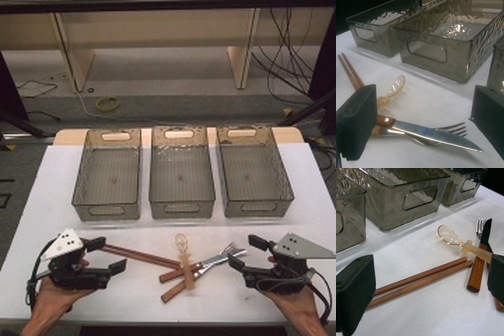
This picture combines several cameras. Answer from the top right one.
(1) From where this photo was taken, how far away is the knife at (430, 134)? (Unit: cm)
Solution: 18.1
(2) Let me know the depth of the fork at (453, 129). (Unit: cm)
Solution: 19.6
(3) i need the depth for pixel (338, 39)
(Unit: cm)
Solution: 47.7
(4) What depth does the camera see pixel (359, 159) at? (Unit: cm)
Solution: 17.6
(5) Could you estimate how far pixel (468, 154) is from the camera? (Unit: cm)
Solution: 17.0
